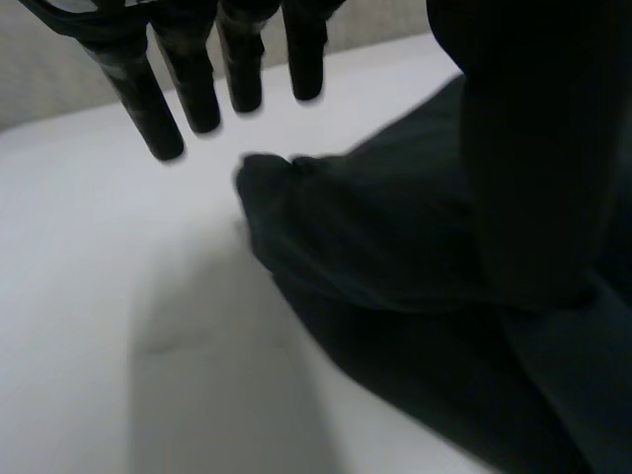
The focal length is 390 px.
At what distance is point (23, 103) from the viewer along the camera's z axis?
589 millimetres

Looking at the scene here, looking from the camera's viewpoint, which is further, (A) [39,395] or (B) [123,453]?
(A) [39,395]

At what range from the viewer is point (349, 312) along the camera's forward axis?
17.8 cm

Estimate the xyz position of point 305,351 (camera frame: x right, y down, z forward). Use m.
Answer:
(-0.005, 0.048, 0.167)

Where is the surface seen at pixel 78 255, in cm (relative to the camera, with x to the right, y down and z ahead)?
(-15.8, 1.0, 25.5)

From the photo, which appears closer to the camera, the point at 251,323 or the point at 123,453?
the point at 123,453

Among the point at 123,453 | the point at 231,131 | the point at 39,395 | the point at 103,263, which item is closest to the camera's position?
the point at 123,453

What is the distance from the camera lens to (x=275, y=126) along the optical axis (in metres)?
0.397

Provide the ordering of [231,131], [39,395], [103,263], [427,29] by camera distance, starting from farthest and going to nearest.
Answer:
[427,29] → [231,131] → [103,263] → [39,395]

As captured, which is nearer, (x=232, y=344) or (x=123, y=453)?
(x=123, y=453)

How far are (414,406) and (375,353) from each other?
1.03 inches

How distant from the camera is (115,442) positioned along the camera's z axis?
147mm

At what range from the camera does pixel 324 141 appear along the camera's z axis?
34.7cm

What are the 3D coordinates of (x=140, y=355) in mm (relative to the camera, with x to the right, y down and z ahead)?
(-82, 53, 180)

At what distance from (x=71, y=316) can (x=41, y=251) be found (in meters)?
0.088

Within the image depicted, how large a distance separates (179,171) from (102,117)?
11.15 inches

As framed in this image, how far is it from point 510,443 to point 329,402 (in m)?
0.062

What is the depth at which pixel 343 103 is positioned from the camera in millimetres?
432

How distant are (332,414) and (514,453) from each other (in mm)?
61

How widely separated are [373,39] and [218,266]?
0.633 m

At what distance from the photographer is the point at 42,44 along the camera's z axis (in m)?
0.560

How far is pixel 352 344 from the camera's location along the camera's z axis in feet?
0.541

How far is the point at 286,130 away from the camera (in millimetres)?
385
